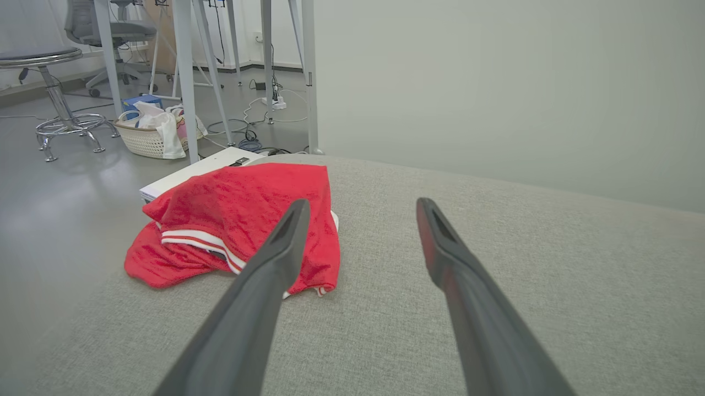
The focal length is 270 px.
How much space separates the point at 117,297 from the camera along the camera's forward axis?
0.251 metres

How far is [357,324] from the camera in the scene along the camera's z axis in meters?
0.227

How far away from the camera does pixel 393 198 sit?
38.0cm

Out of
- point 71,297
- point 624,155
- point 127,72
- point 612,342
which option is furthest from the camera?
point 127,72

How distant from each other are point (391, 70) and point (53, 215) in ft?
4.019

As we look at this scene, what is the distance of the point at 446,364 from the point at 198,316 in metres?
0.210

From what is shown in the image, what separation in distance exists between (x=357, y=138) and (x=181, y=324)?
59.7 cm

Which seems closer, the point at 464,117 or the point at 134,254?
the point at 134,254

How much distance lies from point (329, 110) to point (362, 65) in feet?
0.485

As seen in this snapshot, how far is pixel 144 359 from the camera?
20.3cm

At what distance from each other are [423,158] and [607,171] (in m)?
0.410

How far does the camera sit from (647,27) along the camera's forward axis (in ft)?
1.462

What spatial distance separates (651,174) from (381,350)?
748 millimetres

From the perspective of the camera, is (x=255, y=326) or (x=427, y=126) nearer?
(x=255, y=326)

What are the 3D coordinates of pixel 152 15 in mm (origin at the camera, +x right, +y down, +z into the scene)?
(-1587, -1378, 2067)

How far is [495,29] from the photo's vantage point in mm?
520

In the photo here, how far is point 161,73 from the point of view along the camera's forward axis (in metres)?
2.193

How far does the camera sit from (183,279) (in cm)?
25.7

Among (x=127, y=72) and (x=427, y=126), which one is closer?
(x=427, y=126)

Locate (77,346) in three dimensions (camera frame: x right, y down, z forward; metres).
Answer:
(-0.231, 0.134, 0.212)

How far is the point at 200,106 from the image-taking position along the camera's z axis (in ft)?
6.104

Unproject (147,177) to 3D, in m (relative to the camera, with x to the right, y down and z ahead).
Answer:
(-0.856, -0.045, 1.108)

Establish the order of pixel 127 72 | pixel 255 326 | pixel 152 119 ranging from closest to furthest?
1. pixel 255 326
2. pixel 152 119
3. pixel 127 72
